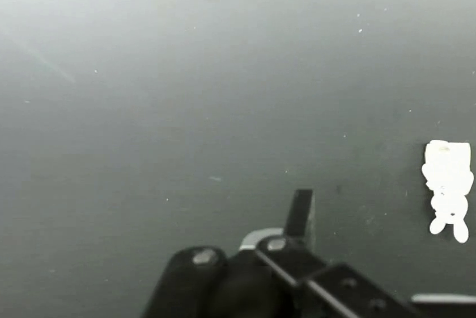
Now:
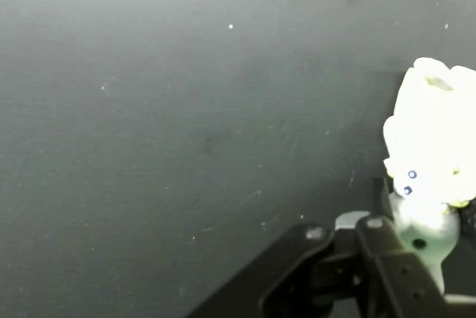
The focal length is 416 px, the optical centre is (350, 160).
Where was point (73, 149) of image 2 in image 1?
[272, 201]
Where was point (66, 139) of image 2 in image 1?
[268, 198]
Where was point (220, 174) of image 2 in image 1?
[345, 201]
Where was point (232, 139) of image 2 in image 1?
[349, 184]
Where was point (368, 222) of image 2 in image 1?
on the gripper
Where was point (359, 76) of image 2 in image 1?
[404, 147]
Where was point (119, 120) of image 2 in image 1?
[294, 184]
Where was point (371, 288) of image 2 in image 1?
on the gripper
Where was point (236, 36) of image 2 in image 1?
[347, 139]
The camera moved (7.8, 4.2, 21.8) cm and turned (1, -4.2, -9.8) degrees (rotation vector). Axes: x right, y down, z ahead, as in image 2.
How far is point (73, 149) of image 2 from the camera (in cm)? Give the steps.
In image 1: (272, 201)
Lens distortion: small
Without the rotation = (272, 201) rotated by (-1, 4.2, 9.8) degrees = (297, 197)
Shift in x = 297 - 73 = 224 px
Pixels from centre = 297 - 350 = -53 px
Depth = (focal length * move right - pixels from centre * move ahead) / shift = (416 * 7.8 - (-53) * 21.8) / 224 = (3244.8 - (-1155.4)) / 224 = 4400.2 / 224 = 19.6 cm
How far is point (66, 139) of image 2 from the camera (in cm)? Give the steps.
In image 1: (268, 198)
Lens distortion: small
Without the rotation = (268, 198) rotated by (-1, 4.2, 9.8) degrees = (293, 193)
Shift in x = 293 - 66 = 227 px
Pixels from centre = 293 - 350 = -57 px
Depth = (focal length * move right - pixels from centre * move ahead) / shift = (416 * 7.8 - (-57) * 21.8) / 227 = (3244.8 - (-1242.6)) / 227 = 4487.4 / 227 = 19.8 cm
